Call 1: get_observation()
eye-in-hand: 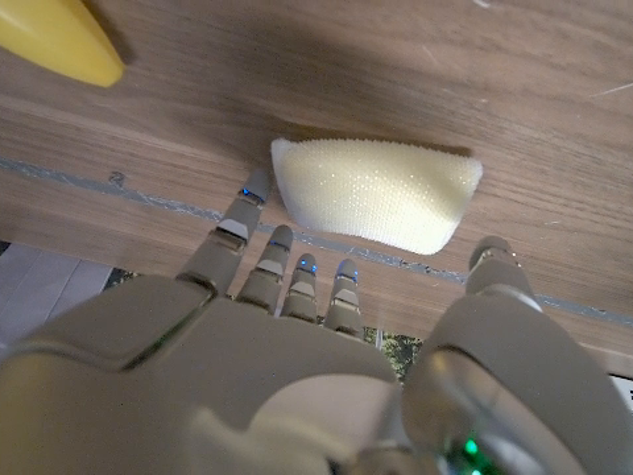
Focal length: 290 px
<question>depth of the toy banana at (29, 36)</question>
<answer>4.6 in.</answer>
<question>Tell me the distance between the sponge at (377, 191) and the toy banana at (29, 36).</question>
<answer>5.7 in.</answer>
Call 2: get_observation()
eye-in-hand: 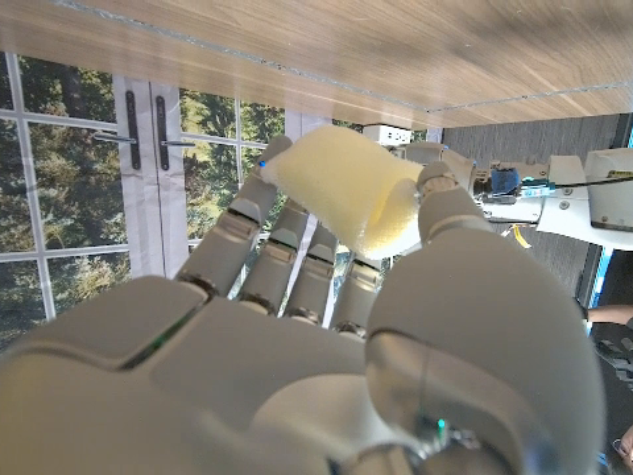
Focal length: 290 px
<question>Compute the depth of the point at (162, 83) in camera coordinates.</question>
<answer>23.6 in.</answer>
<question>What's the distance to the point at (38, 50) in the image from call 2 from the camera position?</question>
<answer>18.7 in.</answer>
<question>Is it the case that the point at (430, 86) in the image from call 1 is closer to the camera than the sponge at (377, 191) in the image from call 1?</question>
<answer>Yes.</answer>
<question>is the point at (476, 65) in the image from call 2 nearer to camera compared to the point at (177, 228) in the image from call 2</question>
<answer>Yes.</answer>
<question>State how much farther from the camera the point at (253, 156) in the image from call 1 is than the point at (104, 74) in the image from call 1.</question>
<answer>2.2 in.</answer>
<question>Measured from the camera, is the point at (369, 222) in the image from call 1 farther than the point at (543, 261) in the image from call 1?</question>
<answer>No.</answer>
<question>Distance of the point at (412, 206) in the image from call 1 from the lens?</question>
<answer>6.2 in.</answer>
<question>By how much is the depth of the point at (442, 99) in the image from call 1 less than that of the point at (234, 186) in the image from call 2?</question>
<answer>22.5 in.</answer>
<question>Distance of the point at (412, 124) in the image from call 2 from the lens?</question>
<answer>32.5 in.</answer>
